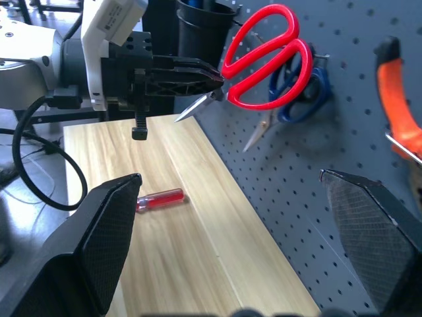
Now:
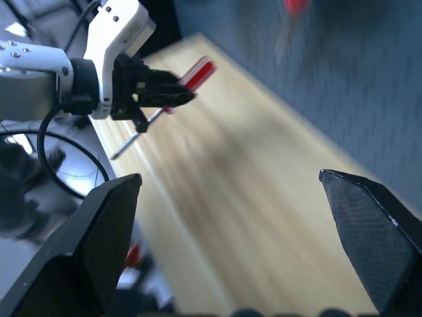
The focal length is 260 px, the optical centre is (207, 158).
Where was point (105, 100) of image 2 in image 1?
moved
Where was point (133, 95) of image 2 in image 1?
moved
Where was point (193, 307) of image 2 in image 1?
out of view
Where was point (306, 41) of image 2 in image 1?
[273, 143]
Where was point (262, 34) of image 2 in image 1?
[240, 125]
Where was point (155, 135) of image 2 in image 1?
hidden
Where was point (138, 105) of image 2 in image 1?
moved
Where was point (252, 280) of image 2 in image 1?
out of view
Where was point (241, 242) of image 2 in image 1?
out of view
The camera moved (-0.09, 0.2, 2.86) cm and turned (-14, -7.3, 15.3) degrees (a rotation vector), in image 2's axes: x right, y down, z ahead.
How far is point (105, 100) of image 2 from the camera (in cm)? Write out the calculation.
In image 1: it moved, so can't triangulate
Depth by eye ≈ 24.8 cm
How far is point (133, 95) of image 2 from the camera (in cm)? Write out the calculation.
In image 1: it moved, so can't triangulate
Depth by eye ≈ 28.0 cm
